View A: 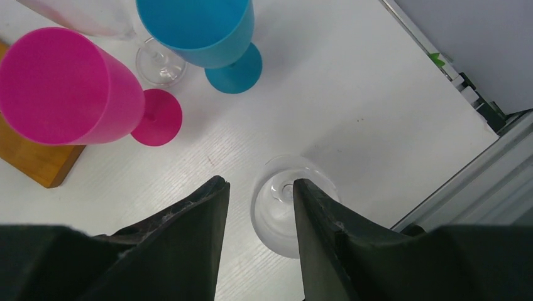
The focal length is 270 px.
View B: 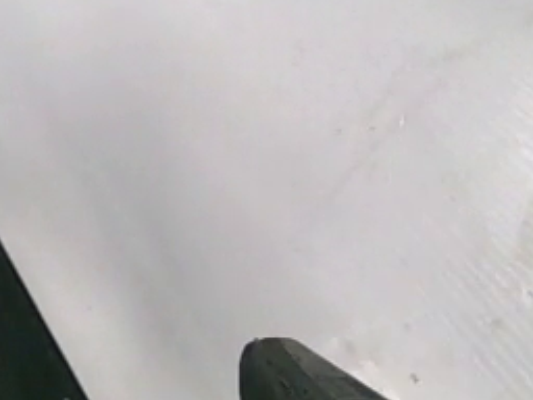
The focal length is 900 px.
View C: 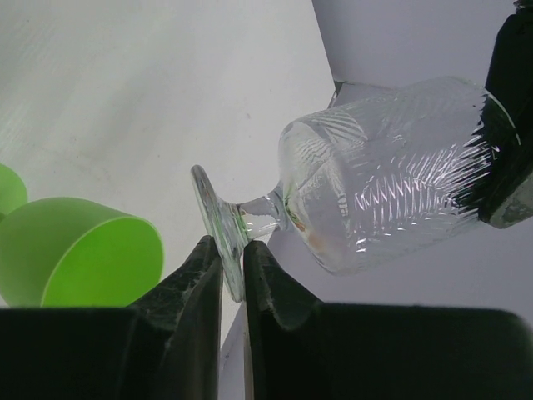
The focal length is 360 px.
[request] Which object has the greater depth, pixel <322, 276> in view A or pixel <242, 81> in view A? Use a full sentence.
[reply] Checking pixel <322, 276> in view A against pixel <242, 81> in view A, the farther from the camera turns out to be pixel <242, 81> in view A.
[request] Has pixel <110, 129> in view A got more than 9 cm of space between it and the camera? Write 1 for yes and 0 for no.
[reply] 1
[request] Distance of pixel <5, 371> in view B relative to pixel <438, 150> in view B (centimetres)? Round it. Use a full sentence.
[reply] Measured in 3D, the distance from pixel <438, 150> in view B to pixel <5, 371> in view B is 27 cm.
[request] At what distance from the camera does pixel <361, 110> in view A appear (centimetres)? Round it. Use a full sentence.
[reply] The scene depth at pixel <361, 110> in view A is 35 cm.
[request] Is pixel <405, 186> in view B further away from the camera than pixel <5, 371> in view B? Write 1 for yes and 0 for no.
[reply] 0
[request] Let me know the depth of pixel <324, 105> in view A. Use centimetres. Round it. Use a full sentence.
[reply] Looking through the camera, pixel <324, 105> in view A is about 35 cm away.
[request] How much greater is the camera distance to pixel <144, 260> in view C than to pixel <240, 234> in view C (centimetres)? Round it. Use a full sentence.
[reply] The extra depth of pixel <144, 260> in view C over pixel <240, 234> in view C is 10 cm.
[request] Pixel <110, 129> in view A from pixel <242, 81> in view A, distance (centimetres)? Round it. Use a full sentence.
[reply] The actual distance between pixel <110, 129> in view A and pixel <242, 81> in view A is close to 18 cm.
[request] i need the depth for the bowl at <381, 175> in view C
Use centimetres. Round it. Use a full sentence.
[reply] From where the picture was taken, the bowl at <381, 175> in view C is about 13 cm away.
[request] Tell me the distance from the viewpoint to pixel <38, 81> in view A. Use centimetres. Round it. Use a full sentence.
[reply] Along the camera's viewing axis, pixel <38, 81> in view A is 21 cm out.
